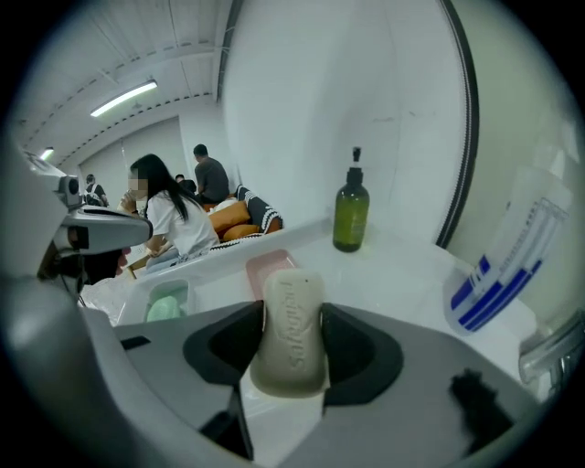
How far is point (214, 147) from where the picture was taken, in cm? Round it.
268

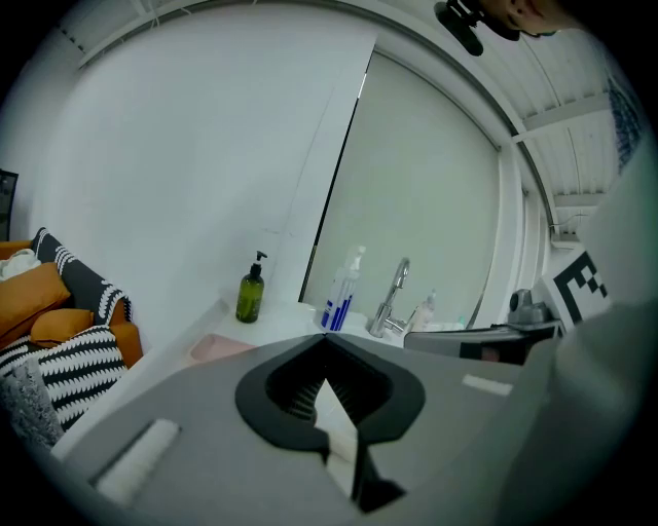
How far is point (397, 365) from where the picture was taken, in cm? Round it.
6

